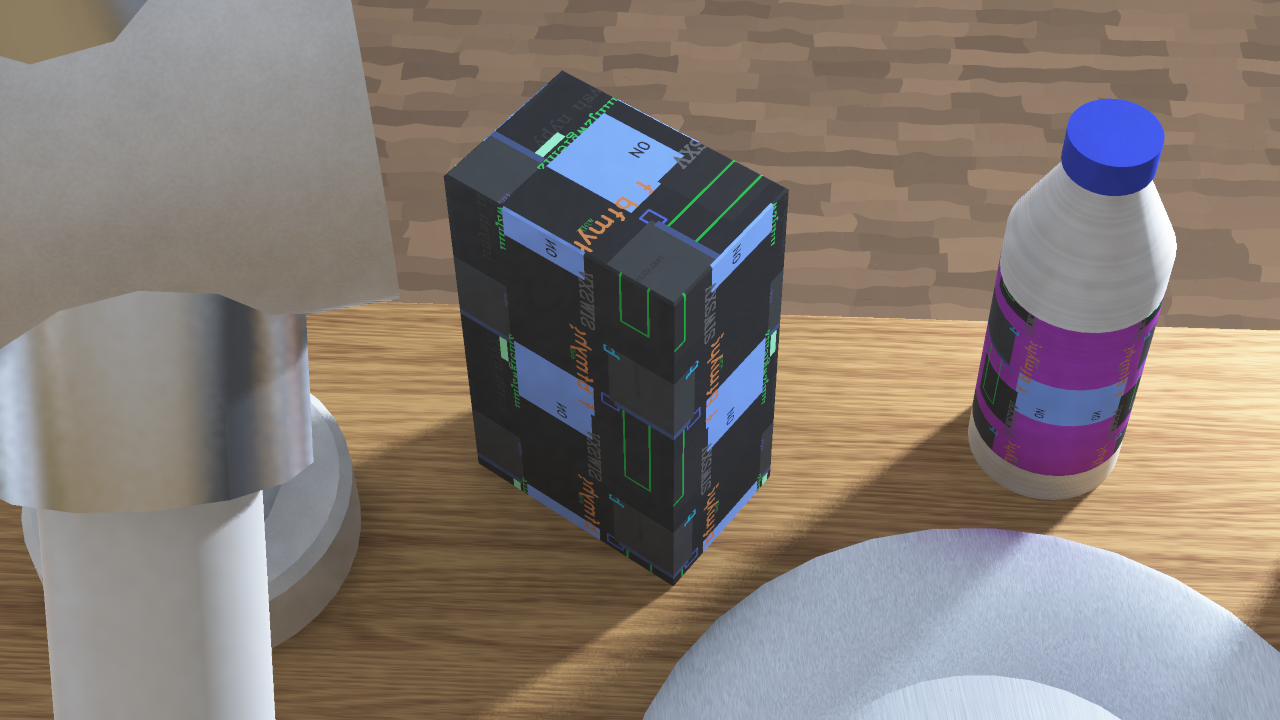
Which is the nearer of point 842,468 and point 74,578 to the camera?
point 74,578

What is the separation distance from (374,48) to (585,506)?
1.461 metres

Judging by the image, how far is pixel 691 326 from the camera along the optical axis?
0.628m

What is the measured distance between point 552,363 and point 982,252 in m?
1.310

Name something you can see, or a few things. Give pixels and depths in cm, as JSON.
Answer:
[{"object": "bottle", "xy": [1074, 308], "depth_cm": 66.9}]

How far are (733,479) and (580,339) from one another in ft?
0.326

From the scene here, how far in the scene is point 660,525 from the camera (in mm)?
705

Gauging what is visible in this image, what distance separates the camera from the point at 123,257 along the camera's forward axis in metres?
0.377

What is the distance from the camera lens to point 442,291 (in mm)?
1914

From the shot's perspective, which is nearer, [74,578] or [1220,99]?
[74,578]

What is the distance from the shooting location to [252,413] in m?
0.401

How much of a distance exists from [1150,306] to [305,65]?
0.383m

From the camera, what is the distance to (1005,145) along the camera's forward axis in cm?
202.4

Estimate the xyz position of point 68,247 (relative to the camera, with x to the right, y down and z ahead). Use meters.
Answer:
(-0.103, -0.020, 0.373)

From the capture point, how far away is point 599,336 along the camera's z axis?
0.648m

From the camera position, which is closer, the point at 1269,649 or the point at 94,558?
the point at 94,558

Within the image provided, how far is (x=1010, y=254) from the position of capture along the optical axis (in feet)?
2.227

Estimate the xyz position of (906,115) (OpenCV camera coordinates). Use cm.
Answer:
(26.5, -24.3, 205.2)
